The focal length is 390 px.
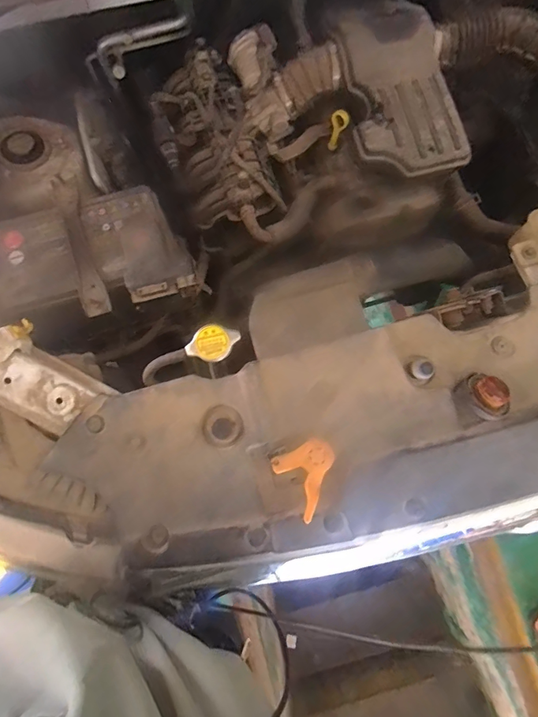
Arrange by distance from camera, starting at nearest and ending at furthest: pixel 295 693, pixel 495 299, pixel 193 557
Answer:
pixel 193 557 → pixel 495 299 → pixel 295 693

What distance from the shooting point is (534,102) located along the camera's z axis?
658 mm

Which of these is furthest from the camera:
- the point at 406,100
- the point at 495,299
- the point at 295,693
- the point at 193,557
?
the point at 295,693

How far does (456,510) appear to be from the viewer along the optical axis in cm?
40.4

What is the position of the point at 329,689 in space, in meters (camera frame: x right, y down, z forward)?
(0.257, 1.408, 1.677)

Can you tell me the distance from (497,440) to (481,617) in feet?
4.781

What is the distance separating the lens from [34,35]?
0.618 m

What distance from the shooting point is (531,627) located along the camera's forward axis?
124.9 centimetres

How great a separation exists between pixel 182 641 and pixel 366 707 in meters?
1.619

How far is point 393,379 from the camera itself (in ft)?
1.434

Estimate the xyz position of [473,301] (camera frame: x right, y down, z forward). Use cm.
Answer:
(24.7, -6.9, 47.7)

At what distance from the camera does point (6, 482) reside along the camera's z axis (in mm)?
425

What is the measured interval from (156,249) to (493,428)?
0.446m

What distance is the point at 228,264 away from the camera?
775 mm

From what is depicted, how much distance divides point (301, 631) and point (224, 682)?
1.923 meters

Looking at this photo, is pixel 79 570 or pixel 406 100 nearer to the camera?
pixel 79 570

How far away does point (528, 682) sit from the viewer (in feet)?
4.642

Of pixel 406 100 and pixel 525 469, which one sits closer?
pixel 525 469

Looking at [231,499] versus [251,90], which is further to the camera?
[251,90]

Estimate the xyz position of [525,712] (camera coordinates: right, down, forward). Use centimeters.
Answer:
(89.9, 124.3, 138.4)

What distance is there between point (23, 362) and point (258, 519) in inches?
12.34

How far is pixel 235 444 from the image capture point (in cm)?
43.2

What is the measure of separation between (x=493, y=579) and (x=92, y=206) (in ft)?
5.508
